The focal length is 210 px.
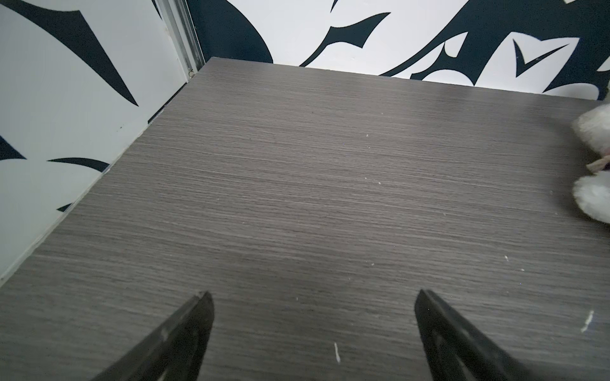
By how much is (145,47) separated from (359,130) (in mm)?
349

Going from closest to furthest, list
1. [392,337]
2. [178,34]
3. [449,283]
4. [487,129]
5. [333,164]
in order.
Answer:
1. [392,337]
2. [449,283]
3. [333,164]
4. [487,129]
5. [178,34]

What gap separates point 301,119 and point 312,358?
24.4 cm

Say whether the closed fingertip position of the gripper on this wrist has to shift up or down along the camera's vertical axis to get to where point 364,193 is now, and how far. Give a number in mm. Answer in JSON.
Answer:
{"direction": "up", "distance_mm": 41}

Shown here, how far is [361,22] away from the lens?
1.119 ft

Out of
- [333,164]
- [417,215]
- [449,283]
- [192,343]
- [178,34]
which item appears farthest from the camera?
[178,34]

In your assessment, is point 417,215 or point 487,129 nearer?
point 417,215

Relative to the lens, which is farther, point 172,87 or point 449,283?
point 172,87

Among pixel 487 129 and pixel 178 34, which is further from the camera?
pixel 178 34

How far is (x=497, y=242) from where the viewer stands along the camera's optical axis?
0.188 metres

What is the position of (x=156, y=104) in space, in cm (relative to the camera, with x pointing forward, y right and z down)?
(35.1, -25.5, -12.1)

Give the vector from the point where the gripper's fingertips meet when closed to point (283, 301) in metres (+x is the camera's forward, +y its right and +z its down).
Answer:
(0.056, -0.019, 0.028)

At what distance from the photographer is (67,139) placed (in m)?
0.251

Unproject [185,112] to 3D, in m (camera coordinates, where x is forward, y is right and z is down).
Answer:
(0.290, -0.171, -0.090)

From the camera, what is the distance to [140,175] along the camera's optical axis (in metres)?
0.220

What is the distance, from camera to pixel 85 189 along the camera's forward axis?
0.270 metres

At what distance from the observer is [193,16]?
1.199 feet

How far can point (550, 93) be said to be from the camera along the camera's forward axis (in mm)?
379

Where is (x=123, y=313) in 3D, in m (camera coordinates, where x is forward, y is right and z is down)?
(0.143, -0.126, 0.082)

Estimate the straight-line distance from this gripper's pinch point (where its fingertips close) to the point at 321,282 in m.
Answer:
0.069

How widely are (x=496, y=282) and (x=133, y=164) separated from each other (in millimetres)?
353

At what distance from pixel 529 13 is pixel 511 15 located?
23mm

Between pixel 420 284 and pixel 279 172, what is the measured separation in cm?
15.8

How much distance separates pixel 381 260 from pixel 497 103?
0.351m

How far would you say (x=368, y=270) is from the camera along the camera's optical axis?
0.552 ft

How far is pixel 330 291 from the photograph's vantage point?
15.7cm

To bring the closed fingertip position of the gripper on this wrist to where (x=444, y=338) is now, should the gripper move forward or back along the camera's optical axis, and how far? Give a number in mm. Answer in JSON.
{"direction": "back", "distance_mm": 18}
